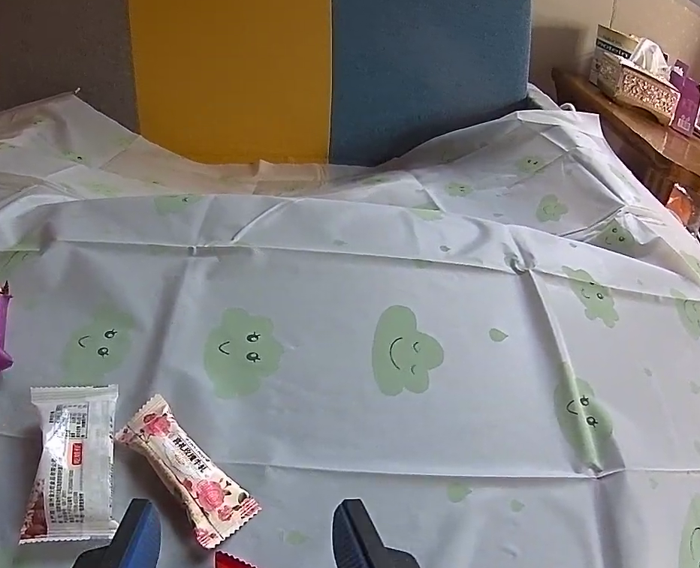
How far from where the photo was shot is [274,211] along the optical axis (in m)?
0.37

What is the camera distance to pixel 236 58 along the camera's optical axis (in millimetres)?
765

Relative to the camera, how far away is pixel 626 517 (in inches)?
8.07

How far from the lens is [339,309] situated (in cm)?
29.6

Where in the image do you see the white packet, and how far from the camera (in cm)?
(72, 464), 17.9 cm

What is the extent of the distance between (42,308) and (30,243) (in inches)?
3.56

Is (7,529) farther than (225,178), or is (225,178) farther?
(225,178)

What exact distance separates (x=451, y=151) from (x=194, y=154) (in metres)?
0.48

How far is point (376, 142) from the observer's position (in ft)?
2.78

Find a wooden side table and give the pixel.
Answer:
(669, 147)

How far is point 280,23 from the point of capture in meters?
0.74

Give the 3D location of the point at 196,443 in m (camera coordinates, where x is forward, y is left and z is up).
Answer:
(0.212, 0.076, -0.079)

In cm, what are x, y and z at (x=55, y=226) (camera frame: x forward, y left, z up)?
(33.1, 24.1, 6.0)

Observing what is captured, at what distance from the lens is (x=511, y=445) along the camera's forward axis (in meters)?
0.23

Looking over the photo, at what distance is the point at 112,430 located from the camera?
20.5cm

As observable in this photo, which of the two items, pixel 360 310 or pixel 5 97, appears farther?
pixel 5 97

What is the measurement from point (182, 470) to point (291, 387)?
0.08 meters

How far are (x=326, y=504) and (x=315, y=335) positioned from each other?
0.11m

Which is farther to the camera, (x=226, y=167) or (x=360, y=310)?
(x=226, y=167)
